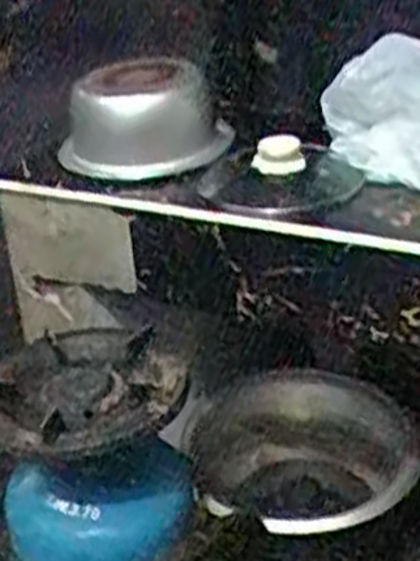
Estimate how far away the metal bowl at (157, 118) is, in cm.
124.7
